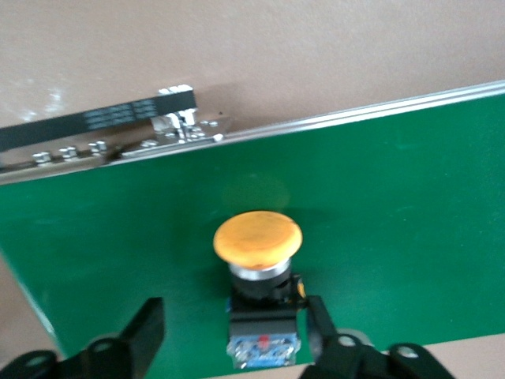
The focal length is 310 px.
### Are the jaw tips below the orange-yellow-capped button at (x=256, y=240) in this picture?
Yes.

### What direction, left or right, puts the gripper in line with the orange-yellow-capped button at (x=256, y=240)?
Right.

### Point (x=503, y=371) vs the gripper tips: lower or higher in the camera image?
Lower.

